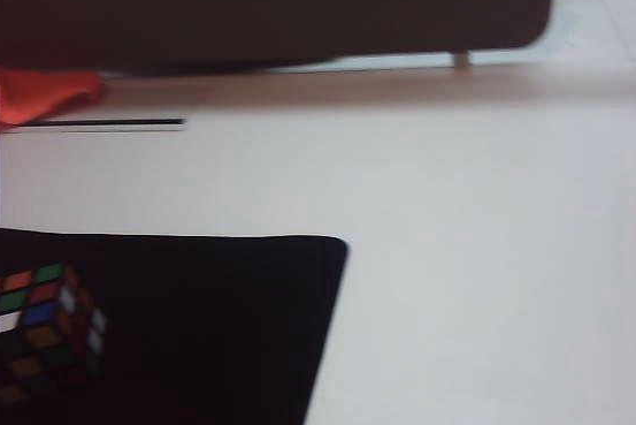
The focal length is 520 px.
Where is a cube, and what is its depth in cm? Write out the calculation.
Location: (48, 324)
Edges: (50, 265), (50, 393)
Apparent size = 393 - 265 = 128 px
Physical size ≈ 7.9 cm
Depth = focal length * physical size / apparent size = 520 * 7.9 / 128 = 32.1 cm
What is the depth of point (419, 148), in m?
0.517
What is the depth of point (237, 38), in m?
0.659
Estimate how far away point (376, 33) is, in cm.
62.7
